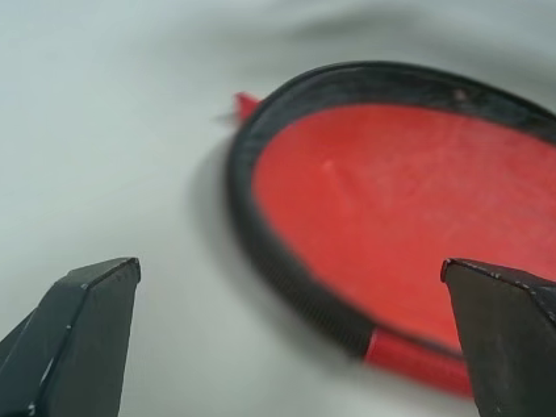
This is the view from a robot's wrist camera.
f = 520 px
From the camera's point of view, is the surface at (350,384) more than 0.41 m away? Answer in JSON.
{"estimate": false}
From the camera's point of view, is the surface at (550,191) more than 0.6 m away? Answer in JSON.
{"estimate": false}
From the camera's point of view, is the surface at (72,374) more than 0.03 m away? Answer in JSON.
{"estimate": true}
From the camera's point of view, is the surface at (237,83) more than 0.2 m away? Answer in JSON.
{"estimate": true}
